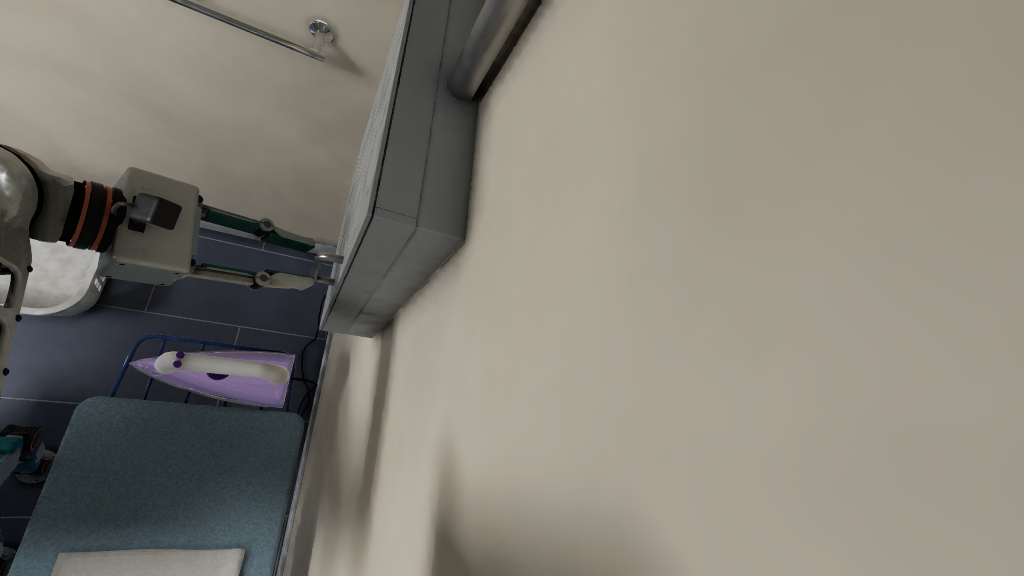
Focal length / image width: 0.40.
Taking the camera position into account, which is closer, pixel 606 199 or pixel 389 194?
pixel 606 199

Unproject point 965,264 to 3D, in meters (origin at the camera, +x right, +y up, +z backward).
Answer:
(0.098, 0.005, -0.094)

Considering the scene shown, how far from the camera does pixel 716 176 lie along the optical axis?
0.161 m

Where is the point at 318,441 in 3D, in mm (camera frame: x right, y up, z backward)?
(-588, -466, -1323)

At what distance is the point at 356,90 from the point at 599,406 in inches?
42.64

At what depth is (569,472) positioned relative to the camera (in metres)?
0.202

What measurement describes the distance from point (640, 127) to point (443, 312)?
0.924 feet

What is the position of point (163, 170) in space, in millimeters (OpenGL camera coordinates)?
(-1120, 378, -1399)

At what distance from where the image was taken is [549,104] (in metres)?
0.312

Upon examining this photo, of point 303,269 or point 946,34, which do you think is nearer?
point 946,34

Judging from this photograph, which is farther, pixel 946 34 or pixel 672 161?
pixel 672 161

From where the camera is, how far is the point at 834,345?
11.4 cm

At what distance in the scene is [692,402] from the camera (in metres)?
0.150

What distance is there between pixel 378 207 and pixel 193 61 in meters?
0.963

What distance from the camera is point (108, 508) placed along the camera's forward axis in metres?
0.754

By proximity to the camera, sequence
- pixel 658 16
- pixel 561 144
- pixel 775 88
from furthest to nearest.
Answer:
pixel 561 144, pixel 658 16, pixel 775 88

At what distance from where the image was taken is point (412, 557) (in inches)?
14.39

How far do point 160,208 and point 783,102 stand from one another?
1.466ft

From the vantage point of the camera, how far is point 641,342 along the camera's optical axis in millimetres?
178

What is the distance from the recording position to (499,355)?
29.7 cm

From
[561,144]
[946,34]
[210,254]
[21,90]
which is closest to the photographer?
[946,34]

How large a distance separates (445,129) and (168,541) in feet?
2.904

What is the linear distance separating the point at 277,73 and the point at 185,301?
1.076 m
